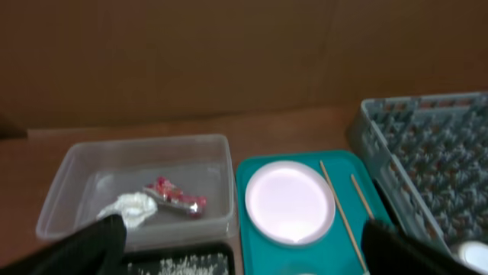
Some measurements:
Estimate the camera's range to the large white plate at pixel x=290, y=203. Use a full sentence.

The large white plate at pixel x=290, y=203 appears at a camera distance of 526 mm.

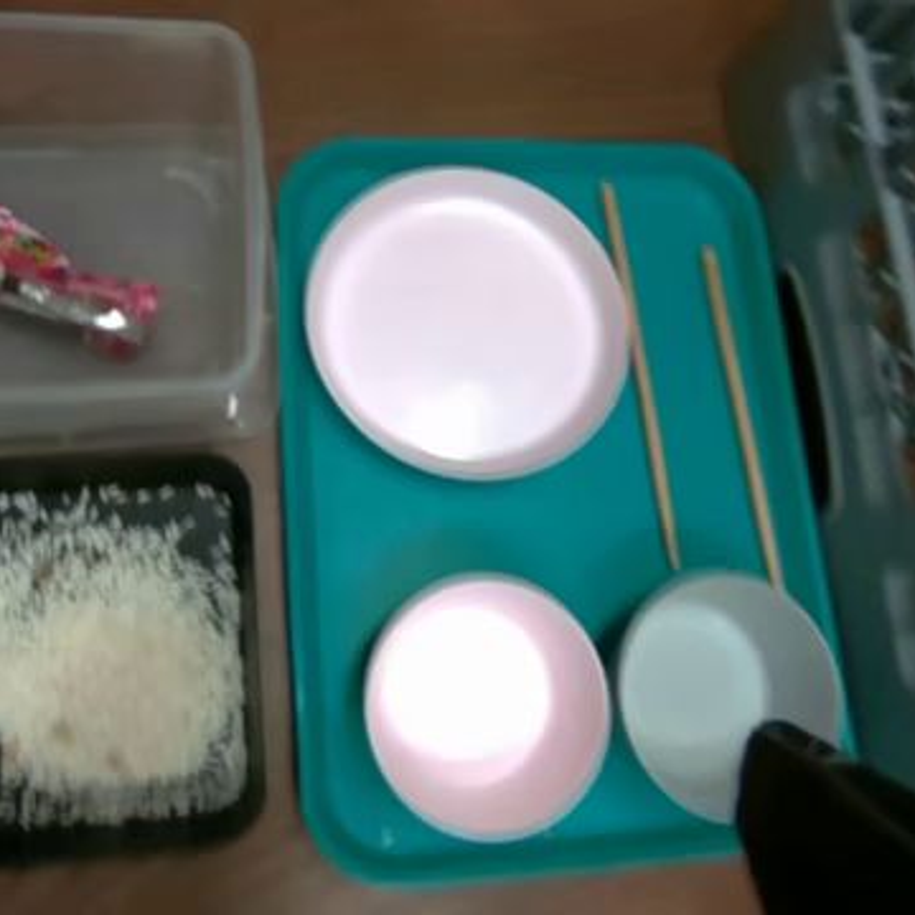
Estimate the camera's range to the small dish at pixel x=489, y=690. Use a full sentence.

The small dish at pixel x=489, y=690 appears at a camera distance of 431 mm.

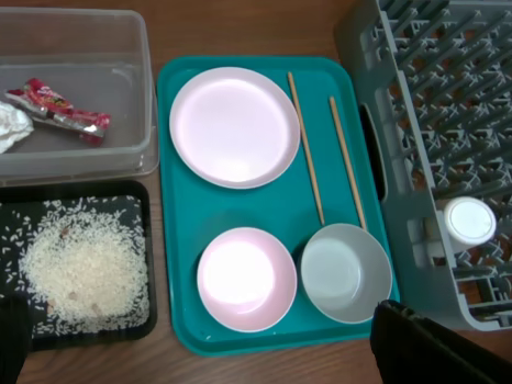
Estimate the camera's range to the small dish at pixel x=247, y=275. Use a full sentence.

The small dish at pixel x=247, y=275 appears at a camera distance of 454 mm.

